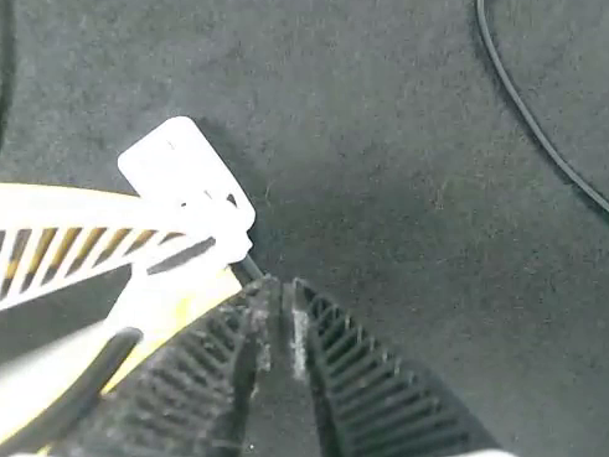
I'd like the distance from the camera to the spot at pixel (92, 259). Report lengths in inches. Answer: Roughly 4.2 inches.
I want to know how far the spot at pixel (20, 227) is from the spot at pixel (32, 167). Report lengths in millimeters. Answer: About 141 millimeters.
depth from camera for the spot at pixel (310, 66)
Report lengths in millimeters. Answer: It's roughly 217 millimeters from the lens.
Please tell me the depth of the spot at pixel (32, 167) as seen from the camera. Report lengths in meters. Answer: 0.225 meters.
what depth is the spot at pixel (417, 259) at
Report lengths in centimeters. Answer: It's roughly 23.2 centimeters from the lens.
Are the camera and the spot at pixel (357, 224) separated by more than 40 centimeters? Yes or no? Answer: no
